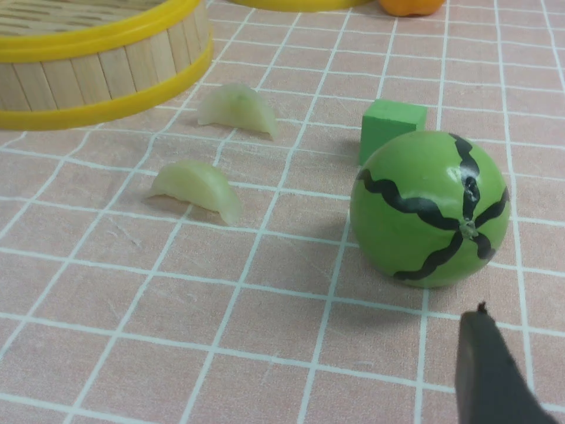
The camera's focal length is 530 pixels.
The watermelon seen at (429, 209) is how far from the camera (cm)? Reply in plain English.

It's roughly 23.4 cm from the lens.

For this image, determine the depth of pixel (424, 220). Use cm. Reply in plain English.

23.5 cm, roughly.

